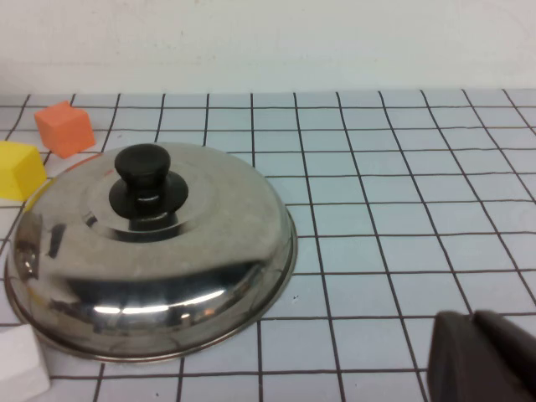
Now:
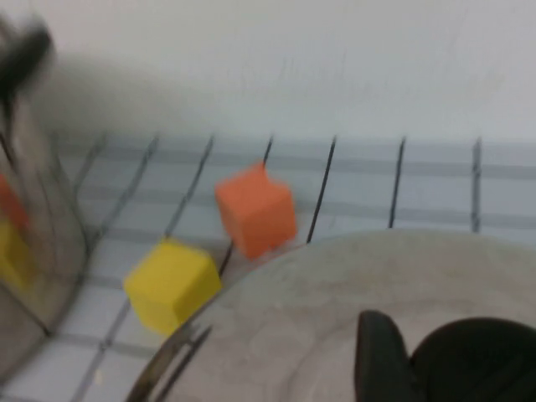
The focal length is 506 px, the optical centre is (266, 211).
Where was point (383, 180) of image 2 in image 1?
[152, 114]
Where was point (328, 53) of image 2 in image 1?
[109, 30]
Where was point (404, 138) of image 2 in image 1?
[164, 92]
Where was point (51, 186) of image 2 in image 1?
out of view
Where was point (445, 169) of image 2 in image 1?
[190, 108]
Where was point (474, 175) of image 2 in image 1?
[206, 111]
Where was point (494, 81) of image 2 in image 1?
[212, 54]
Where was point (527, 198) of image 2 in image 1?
[233, 122]
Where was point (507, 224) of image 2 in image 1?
[221, 135]
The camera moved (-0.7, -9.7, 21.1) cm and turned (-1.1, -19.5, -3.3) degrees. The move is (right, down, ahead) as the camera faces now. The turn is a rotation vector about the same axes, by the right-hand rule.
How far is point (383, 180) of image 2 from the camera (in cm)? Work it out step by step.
Same point in image 1: (152, 114)
Lens distortion: small
Corrected for the turn = (152, 114) rotated by (1.1, 19.5, 3.3) degrees = (332, 104)
Disparity in y = 104 - 180 = -76 px
Pixels from centre = 104 - 211 = -107 px
Depth = (focal length * move down - pixels from centre * move ahead) / disparity = (506 * (-9.7) - (-107) * 21.1) / (-76) = (-4908.2 - (-2257.7)) / (-76) = -2650.5 / (-76) = 34.9 cm
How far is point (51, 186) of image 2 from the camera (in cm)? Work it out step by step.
Same point in image 1: out of view, so can't triangulate
Depth by eye ≈ 30.3 cm
